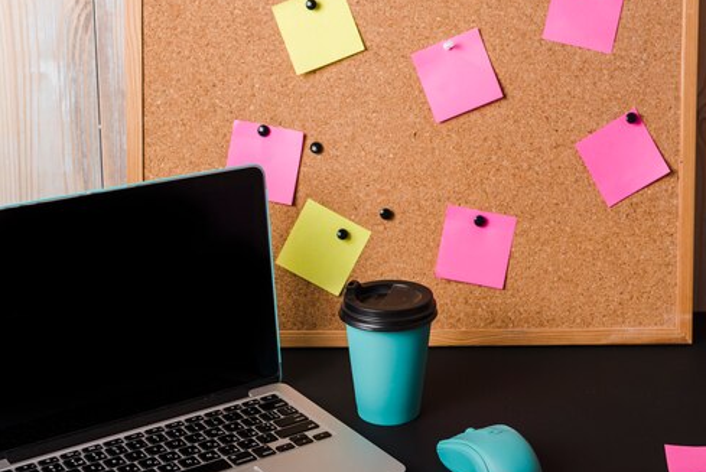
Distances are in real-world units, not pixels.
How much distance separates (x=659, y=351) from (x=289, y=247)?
1.31 ft

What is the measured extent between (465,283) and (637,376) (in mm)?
198

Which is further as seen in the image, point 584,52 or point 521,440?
point 584,52

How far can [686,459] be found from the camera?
0.92 m

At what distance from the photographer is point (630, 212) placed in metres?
1.14

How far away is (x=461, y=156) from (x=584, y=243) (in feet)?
0.51

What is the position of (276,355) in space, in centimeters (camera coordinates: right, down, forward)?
(-7, 12, 108)

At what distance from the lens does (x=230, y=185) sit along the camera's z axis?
1.03m

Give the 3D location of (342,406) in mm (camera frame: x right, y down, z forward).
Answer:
(-10, 161, 1051)

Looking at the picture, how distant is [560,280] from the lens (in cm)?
116

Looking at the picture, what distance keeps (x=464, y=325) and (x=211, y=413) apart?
30 cm

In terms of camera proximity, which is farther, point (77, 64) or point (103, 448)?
point (77, 64)

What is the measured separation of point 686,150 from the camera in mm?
1138

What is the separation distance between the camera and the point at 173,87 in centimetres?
115

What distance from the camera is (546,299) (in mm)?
1161

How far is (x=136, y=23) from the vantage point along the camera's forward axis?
1144mm

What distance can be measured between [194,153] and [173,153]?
2 centimetres

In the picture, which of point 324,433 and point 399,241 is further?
point 399,241

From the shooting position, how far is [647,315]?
1.16m

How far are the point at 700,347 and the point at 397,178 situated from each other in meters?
0.36

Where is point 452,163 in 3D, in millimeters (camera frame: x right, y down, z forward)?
(103, -74, 1145)
